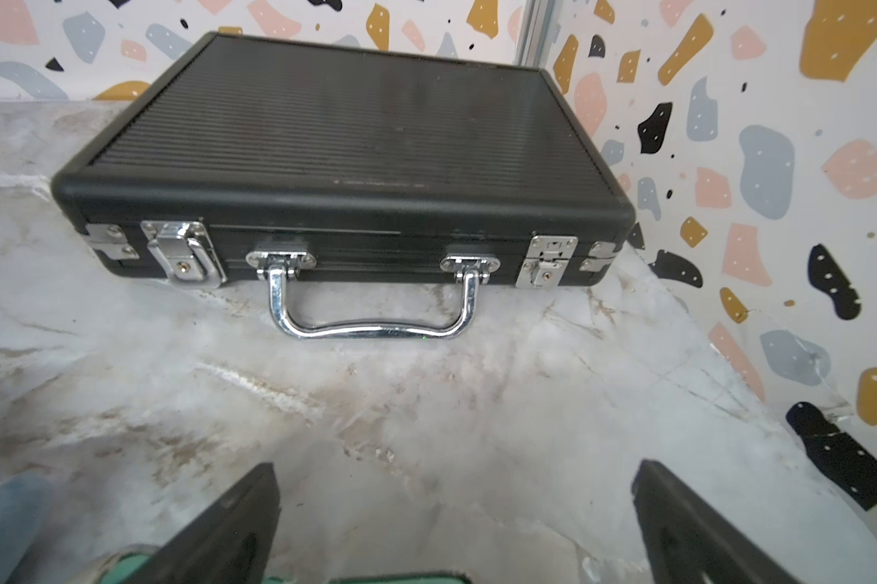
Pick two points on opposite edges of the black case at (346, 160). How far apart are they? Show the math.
True span ~ 28.8 cm
Edges: (79, 152), (608, 168)
Span in pixels = sqrt((608 - 79)**2 + (168 - 152)**2) = 529 px
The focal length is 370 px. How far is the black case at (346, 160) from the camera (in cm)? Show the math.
Depth = focal length * true span / span in pixels = 370 * 28.8 / 529 = 20.1 cm
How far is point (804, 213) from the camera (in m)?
0.234
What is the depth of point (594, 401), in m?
0.202
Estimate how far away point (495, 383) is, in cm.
20.1
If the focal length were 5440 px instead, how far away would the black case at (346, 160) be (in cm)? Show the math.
Depth = focal length * true span / span in pixels = 5440 * 28.8 / 529 = 296.2 cm
